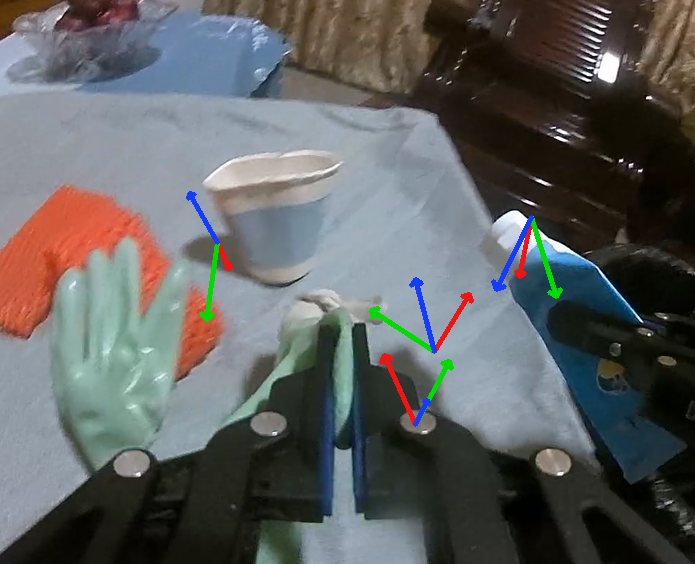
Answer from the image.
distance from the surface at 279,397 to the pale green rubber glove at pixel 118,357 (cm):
11.3
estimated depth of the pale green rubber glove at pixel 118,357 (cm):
16.9
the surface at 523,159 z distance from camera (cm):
119.9
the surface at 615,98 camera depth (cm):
129.6
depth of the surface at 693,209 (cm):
120.7
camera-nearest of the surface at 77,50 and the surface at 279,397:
surface at 279,397
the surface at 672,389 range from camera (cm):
9.3
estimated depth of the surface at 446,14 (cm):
106.2
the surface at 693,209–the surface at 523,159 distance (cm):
74.7
